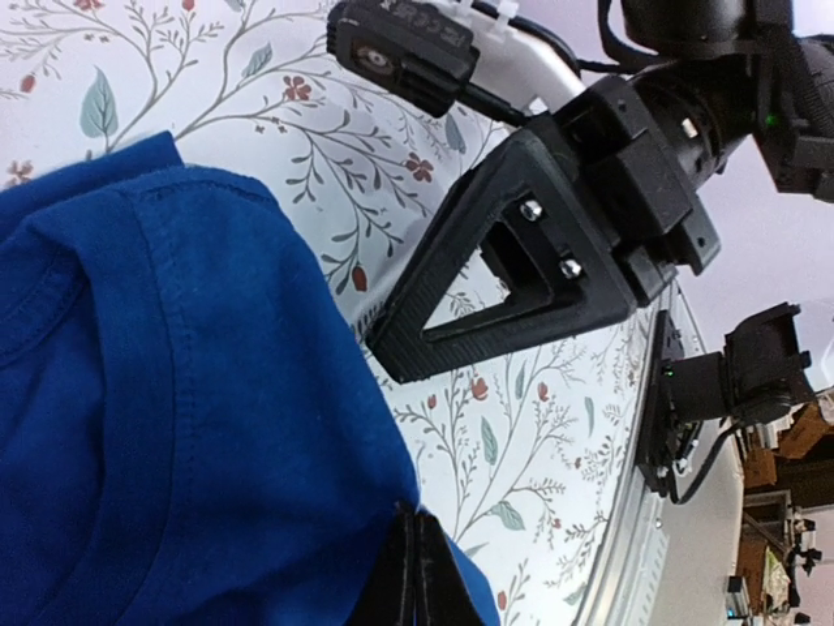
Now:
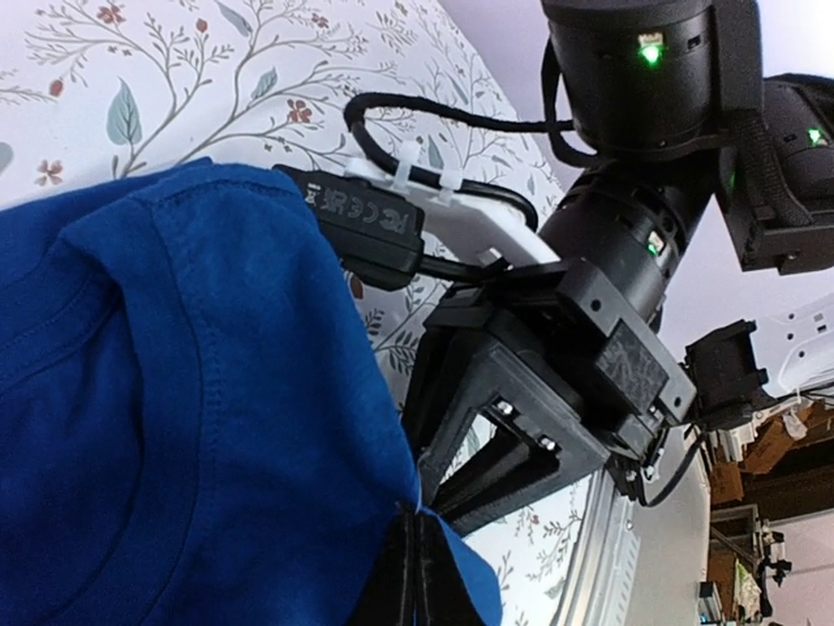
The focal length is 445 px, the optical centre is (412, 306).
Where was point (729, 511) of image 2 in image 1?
[761, 497]
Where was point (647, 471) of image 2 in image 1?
[679, 464]
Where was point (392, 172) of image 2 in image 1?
moved
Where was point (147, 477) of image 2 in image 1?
[114, 499]
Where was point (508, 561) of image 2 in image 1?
[525, 569]
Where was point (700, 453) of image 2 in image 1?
[735, 440]
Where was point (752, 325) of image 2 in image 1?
[796, 308]
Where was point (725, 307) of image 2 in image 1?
[764, 290]
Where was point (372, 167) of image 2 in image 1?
moved
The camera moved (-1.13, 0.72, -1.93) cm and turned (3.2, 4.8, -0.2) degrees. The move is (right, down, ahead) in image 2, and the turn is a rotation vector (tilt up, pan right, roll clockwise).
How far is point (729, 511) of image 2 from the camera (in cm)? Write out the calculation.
In image 1: (761, 497)
Lens distortion: too large to triangulate
Depth ≈ 245.4 cm
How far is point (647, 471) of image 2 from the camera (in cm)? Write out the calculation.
In image 1: (679, 464)
Lens distortion: too large to triangulate
Depth ≈ 40.9 cm
